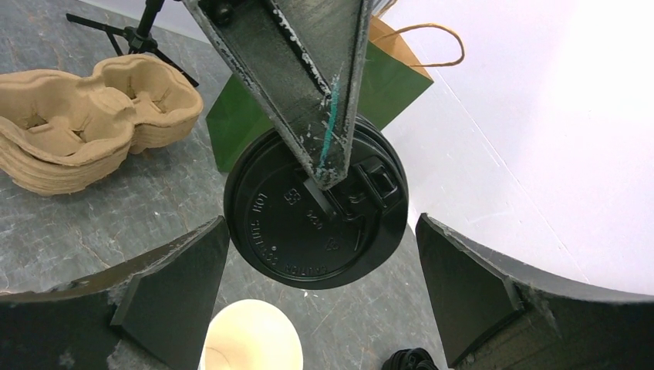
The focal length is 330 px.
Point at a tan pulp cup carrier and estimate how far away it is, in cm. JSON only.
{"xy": [75, 119], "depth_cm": 33.8}
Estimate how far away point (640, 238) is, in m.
0.535
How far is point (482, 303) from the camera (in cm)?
8.9
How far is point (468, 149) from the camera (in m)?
0.712
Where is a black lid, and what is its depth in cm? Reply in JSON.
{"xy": [314, 237], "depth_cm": 14.9}
